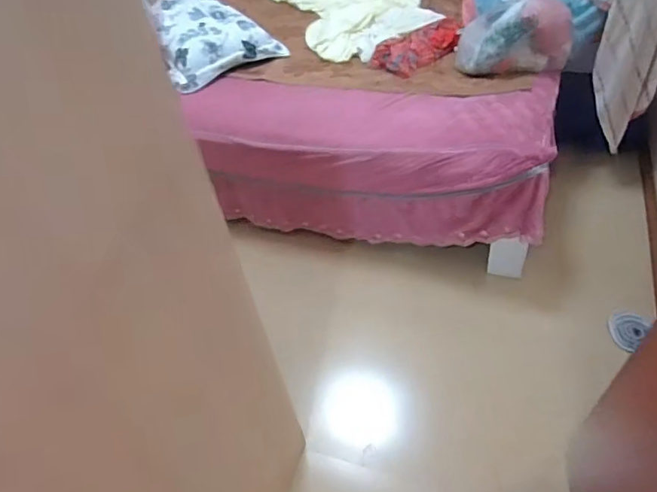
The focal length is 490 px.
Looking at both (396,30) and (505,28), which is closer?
(505,28)

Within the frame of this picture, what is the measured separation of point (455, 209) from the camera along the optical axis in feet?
5.078

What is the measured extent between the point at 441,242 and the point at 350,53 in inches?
33.28

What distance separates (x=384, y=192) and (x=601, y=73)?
87.8 centimetres

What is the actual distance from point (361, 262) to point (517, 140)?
0.758 metres

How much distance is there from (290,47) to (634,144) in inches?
55.63

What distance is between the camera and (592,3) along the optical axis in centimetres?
162.0

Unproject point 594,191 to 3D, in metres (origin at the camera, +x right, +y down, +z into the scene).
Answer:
(1.014, -0.209, 1.832)

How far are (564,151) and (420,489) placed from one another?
54.28 inches

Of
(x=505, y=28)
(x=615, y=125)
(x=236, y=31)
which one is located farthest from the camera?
(x=236, y=31)

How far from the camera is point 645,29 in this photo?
1.561 m

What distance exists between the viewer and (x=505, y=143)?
4.648 feet

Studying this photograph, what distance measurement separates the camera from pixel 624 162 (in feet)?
6.133

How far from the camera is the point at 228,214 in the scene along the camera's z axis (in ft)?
6.321

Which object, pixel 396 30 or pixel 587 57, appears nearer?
pixel 587 57

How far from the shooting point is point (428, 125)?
154.9 cm

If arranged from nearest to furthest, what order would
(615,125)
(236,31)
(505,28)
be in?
(505,28) → (615,125) → (236,31)

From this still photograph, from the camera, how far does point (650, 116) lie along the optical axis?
1.783 metres

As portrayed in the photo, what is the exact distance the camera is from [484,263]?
1.769 m

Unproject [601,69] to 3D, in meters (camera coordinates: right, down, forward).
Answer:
(0.958, -0.620, 1.697)

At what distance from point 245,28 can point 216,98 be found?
1.164ft

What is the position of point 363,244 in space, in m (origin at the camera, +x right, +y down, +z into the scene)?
(0.139, -0.005, 1.907)
